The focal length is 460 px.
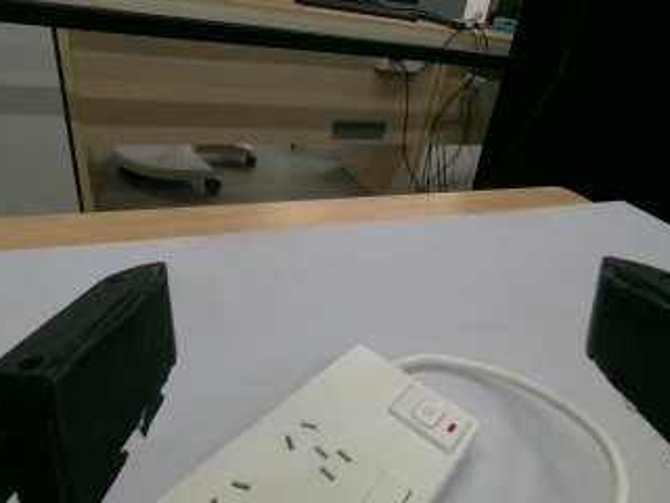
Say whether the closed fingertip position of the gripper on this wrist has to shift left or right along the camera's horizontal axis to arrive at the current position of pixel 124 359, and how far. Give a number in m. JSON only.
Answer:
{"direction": "left", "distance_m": 0.043}

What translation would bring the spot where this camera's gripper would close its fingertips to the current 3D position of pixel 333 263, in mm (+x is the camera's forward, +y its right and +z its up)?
(289, -10, -3)

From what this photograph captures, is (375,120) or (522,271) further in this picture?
(375,120)

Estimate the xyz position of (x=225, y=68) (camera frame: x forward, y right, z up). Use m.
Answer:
(1.313, -0.318, 0.531)

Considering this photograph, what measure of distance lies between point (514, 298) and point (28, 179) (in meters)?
1.297

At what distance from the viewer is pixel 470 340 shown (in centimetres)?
34.0

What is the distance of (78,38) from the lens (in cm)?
112.9

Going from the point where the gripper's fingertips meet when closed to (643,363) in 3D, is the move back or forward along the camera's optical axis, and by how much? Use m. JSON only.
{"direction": "back", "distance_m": 0.036}

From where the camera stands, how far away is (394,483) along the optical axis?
20.6cm

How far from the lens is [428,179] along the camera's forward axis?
1.863 m

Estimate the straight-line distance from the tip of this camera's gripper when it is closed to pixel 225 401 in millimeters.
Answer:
181

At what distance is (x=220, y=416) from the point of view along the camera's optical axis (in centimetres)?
25.1

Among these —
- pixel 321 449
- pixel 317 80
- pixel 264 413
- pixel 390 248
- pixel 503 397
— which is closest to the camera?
pixel 321 449

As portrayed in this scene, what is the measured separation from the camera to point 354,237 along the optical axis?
1.460 feet

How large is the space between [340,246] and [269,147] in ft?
6.499

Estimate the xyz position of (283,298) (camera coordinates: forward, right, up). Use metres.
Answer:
(0.348, -0.039, -0.036)

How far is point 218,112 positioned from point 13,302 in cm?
118.0

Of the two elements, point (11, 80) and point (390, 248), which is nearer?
point (390, 248)

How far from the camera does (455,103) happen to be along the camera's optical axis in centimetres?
170.5

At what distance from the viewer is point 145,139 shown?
133.5 cm

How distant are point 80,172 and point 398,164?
111.8 cm

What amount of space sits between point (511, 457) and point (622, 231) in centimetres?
42.7

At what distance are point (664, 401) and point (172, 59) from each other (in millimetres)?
1388

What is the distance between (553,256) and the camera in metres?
0.477

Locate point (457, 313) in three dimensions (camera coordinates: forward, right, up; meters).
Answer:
(0.367, 0.099, -0.050)

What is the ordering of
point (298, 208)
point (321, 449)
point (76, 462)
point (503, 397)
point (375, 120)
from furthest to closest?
point (375, 120) → point (298, 208) → point (503, 397) → point (321, 449) → point (76, 462)
